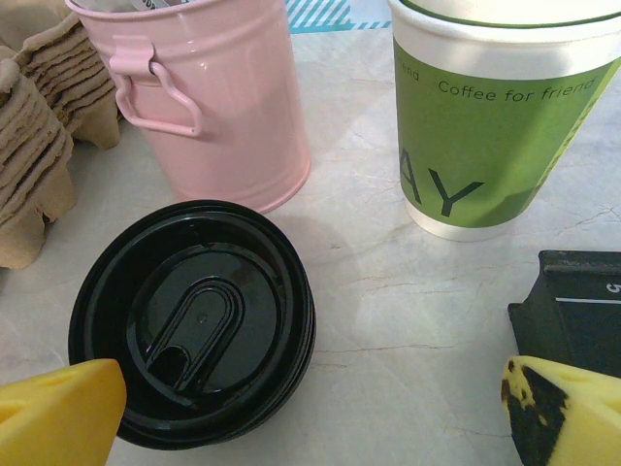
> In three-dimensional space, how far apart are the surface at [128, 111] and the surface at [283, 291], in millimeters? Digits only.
112
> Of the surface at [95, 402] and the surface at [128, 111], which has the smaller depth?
surface at [95, 402]
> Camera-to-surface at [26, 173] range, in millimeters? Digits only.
194
